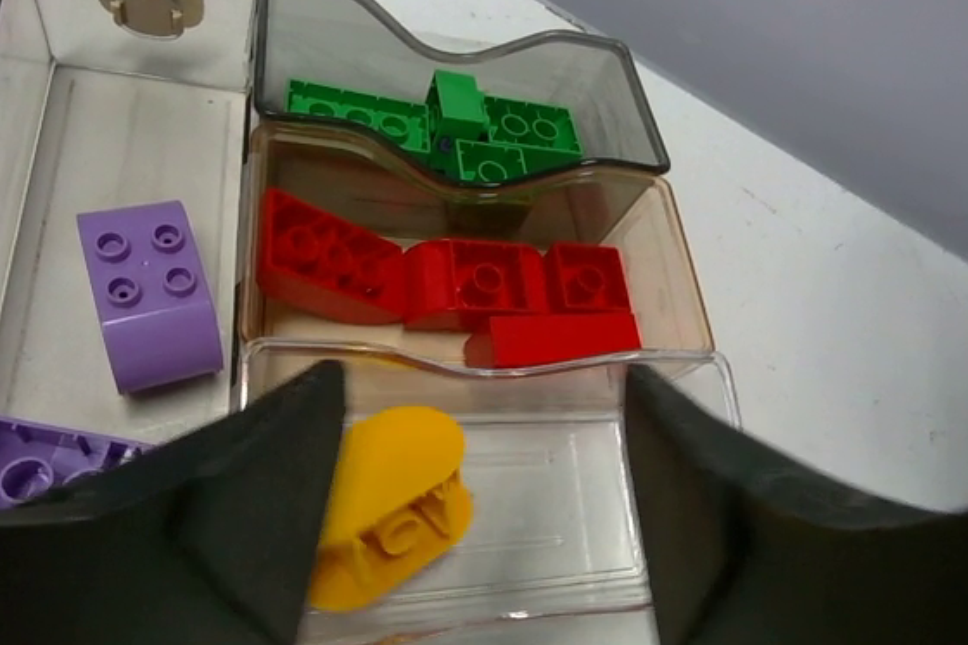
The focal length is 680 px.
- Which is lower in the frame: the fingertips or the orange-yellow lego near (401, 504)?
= the orange-yellow lego near (401, 504)
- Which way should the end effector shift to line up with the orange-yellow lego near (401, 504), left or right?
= left
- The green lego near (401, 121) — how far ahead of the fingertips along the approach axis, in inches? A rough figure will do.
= 7
